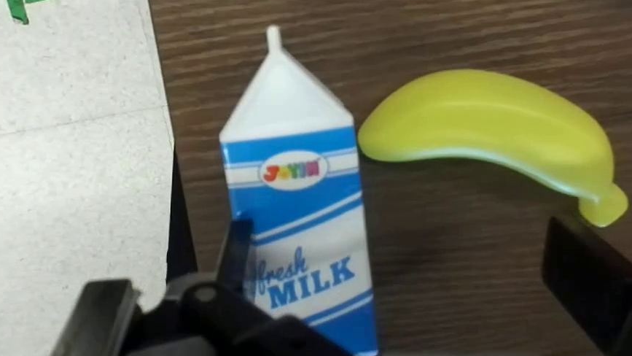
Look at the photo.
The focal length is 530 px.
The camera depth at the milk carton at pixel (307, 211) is 15.9 centimetres.
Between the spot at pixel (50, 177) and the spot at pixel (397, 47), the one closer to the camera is the spot at pixel (397, 47).
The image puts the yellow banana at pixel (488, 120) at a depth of 17.3 centimetres.
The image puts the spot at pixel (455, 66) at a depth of 19.6 centimetres.
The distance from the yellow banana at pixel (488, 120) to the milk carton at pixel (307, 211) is 6.6 centimetres.
